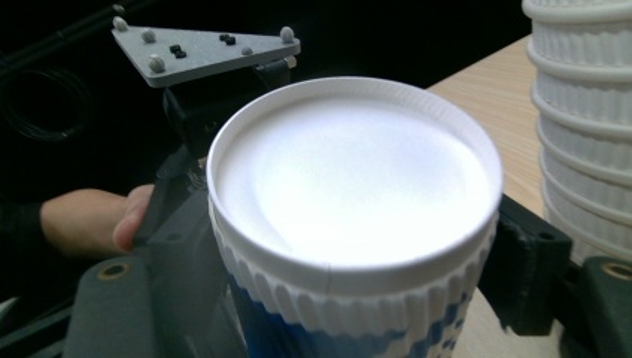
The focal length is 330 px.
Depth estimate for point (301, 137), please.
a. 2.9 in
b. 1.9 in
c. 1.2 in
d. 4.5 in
a.
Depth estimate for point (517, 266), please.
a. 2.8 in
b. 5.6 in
a.
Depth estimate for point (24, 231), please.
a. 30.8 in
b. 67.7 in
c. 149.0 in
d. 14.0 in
d.
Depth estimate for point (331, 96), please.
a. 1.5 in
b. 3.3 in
b.
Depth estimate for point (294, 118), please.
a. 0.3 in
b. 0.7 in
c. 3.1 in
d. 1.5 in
c.
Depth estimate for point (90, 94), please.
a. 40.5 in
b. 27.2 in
a.
